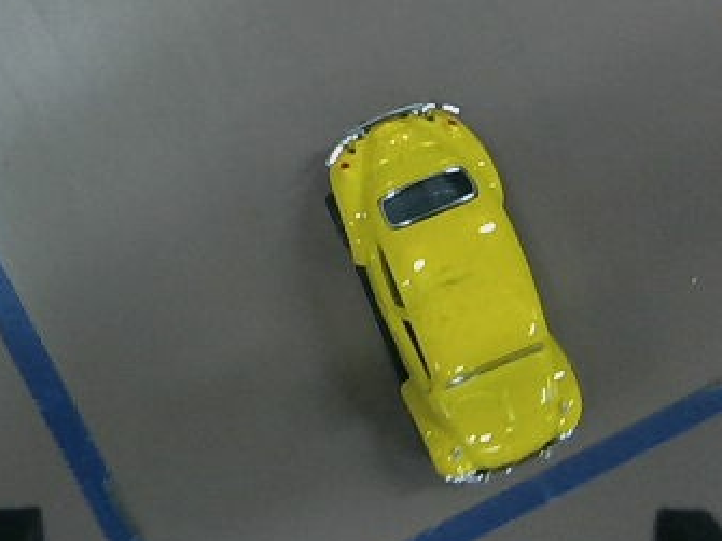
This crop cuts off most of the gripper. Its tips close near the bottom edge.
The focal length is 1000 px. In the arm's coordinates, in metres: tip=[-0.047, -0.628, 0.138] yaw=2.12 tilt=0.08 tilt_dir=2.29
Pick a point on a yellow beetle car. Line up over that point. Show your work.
Yellow beetle car: pixel (417, 203)
Spot straight below the gripper: (270, 327)
Offset right in the image ≈ 0.037 m
Offset up in the image ≈ 0.039 m
Image right, in the arm's axes = (cos(yaw), sin(yaw)) = (cos(2.12), sin(2.12)) = (-0.522, 0.853)
Image up, in the arm's axes = (-sin(yaw), cos(yaw)) = (-0.853, -0.522)
Move = offset right * image right + offset up * image up = 0.037 * (-0.522, 0.853) + 0.039 * (-0.853, -0.522) = (-0.053, 0.011) m
New position = tip + move = (-0.047, -0.628) + (-0.053, 0.011) = (-0.100, -0.617) m
Length of the move = sqrt((-0.053)^2 + 0.011^2) = 0.054 m
Lined up already (within 0.02 m)? 0.054 >= 0.02, so no
